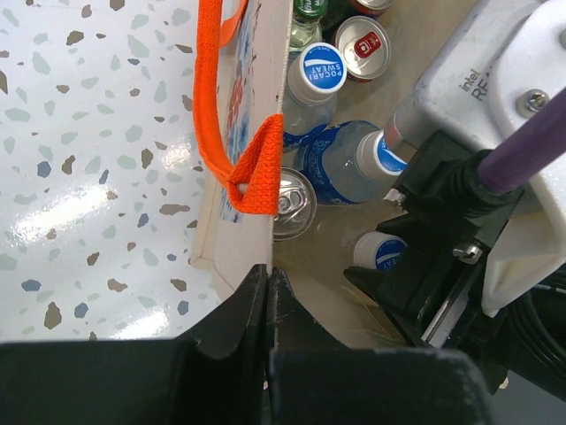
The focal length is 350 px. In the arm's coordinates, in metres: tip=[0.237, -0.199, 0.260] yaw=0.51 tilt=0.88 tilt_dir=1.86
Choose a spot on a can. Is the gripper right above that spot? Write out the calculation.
Can: at (297, 198)
Spot straight below the gripper: (220, 238)
Gap right in the picture ≈ 0.043 m
Gap up in the picture ≈ 0.039 m
Picture right, in the arm's axes = (cos(yaw), sin(yaw)) = (cos(0.51), sin(0.51)) = (0.873, 0.488)
Picture up, in the arm's axes = (-sin(yaw), cos(yaw)) = (-0.488, 0.873)
Move = gap right * picture right + gap up * picture up = 0.043 * (0.873, 0.488) + 0.039 * (-0.488, 0.873) = (0.019, 0.055) m
Target = tip + move = (0.237, -0.199) + (0.019, 0.055) = (0.256, -0.144) m
Distance to move = sqrt(0.019^2 + 0.055^2) = 0.058 m
Lined up (within 0.02 m)? 0.058 >= 0.02, so no
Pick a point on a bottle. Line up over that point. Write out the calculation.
Bottle: at (350, 167)
Spot straight below the gripper: (220, 238)
Gap right in the picture ≈ 0.073 m
Gap up in the picture ≈ 0.059 m
Picture right, in the arm's axes = (cos(yaw), sin(yaw)) = (cos(0.51), sin(0.51)) = (0.873, 0.488)
Picture up, in the arm's axes = (-sin(yaw), cos(yaw)) = (-0.488, 0.873)
Move = gap right * picture right + gap up * picture up = 0.073 * (0.873, 0.488) + 0.059 * (-0.488, 0.873) = (0.035, 0.087) m
Target = tip + move = (0.237, -0.199) + (0.035, 0.087) = (0.272, -0.112) m
Distance to move = sqrt(0.035^2 + 0.087^2) = 0.094 m
Lined up already (within 0.02 m)? 0.094 >= 0.02, so no
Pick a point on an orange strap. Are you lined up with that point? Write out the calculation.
Orange strap: at (266, 155)
Spot straight below the gripper: (220, 238)
Gap right in the picture ≈ -0.005 m (as if seen from straight overhead; perspective puts the point's pixel right of the landing spot)
Gap up in the picture ≈ 0.048 m
Picture right, in the arm's axes = (cos(yaw), sin(yaw)) = (cos(0.51), sin(0.51)) = (0.873, 0.488)
Picture up, in the arm's axes = (-sin(yaw), cos(yaw)) = (-0.488, 0.873)
Move = gap right * picture right + gap up * picture up = -0.005 * (0.873, 0.488) + 0.048 * (-0.488, 0.873) = (-0.028, 0.039) m
Target = tip + move = (0.237, -0.199) + (-0.028, 0.039) = (0.209, -0.160) m
Distance to move = sqrt((-0.028)^2 + 0.039^2) = 0.048 m
Lined up (within 0.02 m)? 0.048 >= 0.02, so no
